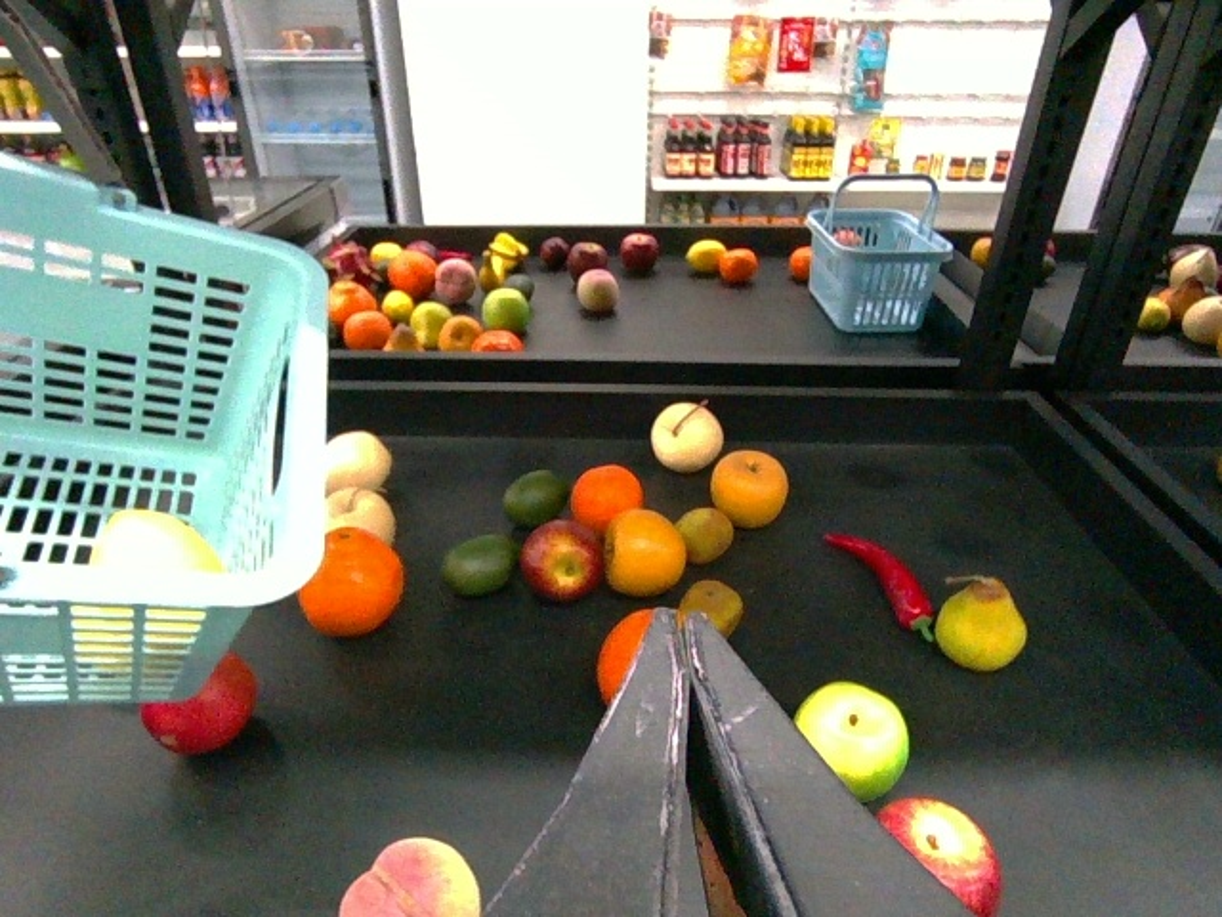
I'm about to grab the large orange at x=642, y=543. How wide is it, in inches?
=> around 3.0 in
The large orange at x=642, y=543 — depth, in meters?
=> around 0.720 m
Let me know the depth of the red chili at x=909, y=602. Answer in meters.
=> around 0.700 m
